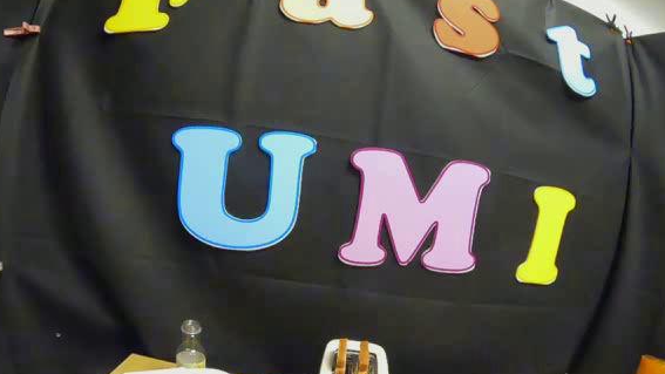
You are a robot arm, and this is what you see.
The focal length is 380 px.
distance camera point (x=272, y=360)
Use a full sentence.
In this image, the depth of point (x=272, y=360) is roughly 81.7 centimetres.
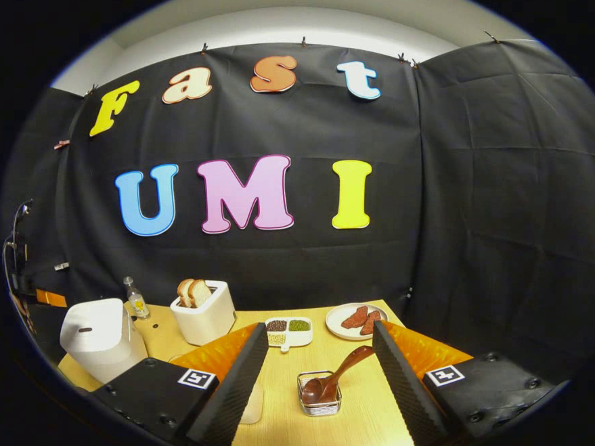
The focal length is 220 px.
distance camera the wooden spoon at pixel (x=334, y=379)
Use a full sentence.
In this image, the depth of the wooden spoon at pixel (x=334, y=379) is roughly 28.0 centimetres.
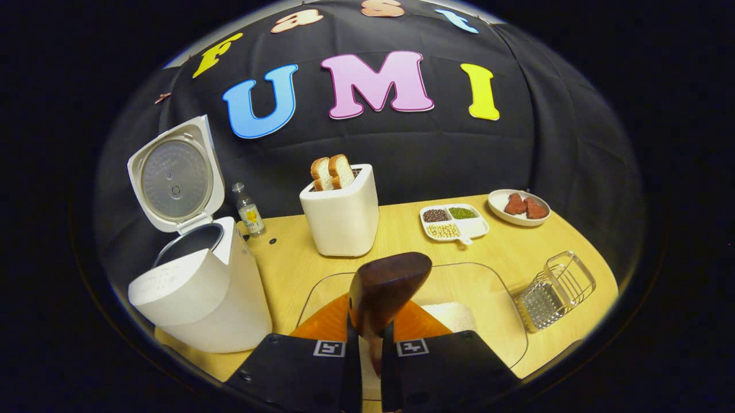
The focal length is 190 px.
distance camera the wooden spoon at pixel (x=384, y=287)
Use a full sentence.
In this image, the depth of the wooden spoon at pixel (x=384, y=287) is roughly 6.6 centimetres.
